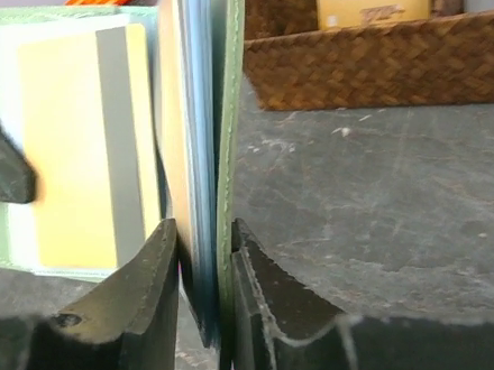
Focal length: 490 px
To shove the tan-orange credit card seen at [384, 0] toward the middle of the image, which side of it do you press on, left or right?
right
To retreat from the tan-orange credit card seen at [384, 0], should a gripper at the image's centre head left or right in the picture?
left
